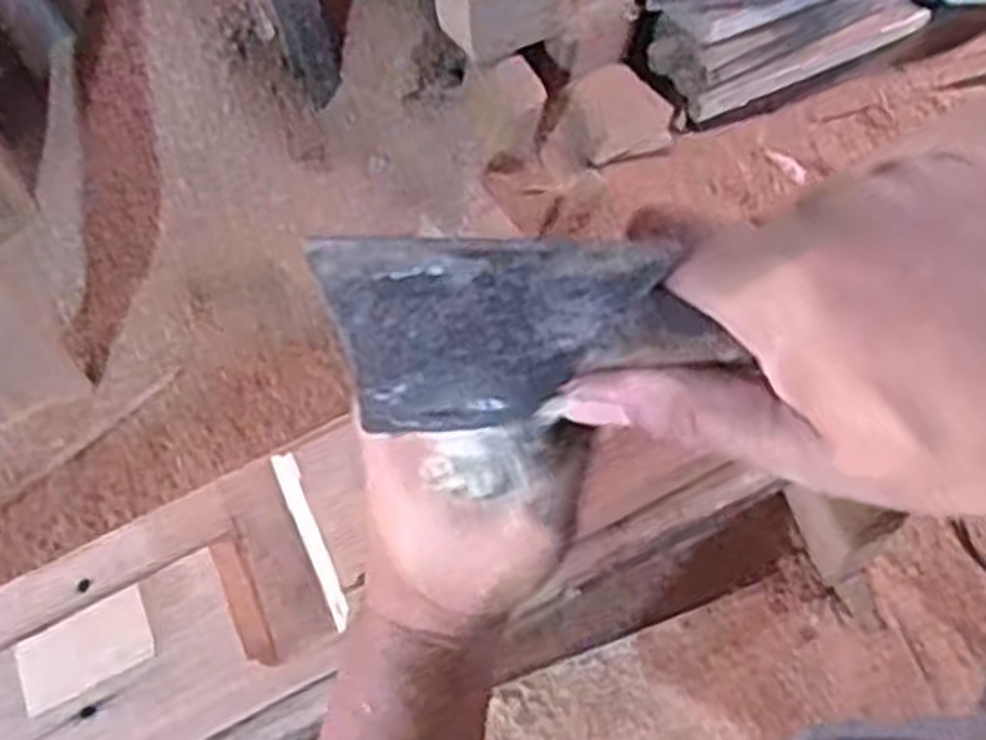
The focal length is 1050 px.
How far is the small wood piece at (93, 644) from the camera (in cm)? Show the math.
Edges: (20, 684), (149, 619)
Actual size ≈ 6.7 cm
Size in the image = √((149 − 20)² + (684 − 619)²) = 144 px
Distance from the camera = focal length × actual size ÷ size in the image = 1050 × 6.7 ÷ 144 = 48.9 cm
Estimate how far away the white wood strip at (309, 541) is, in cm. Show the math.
Edges: (279, 454), (345, 628)
Actual size ≈ 8.9 cm
Size in the image = √((345 − 279)² + (628 − 454)²) = 186 px
Distance from the camera = focal length × actual size ÷ size in the image = 1050 × 8.9 ÷ 186 = 50.2 cm
